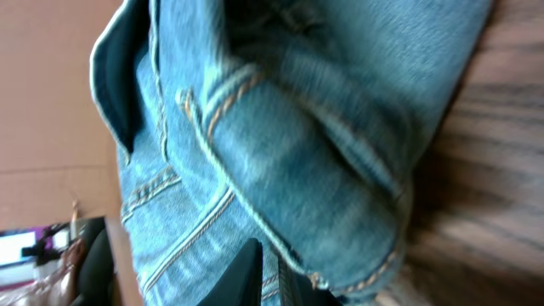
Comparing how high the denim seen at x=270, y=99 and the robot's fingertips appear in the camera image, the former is higher.
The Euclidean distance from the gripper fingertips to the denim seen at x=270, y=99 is 2 inches.
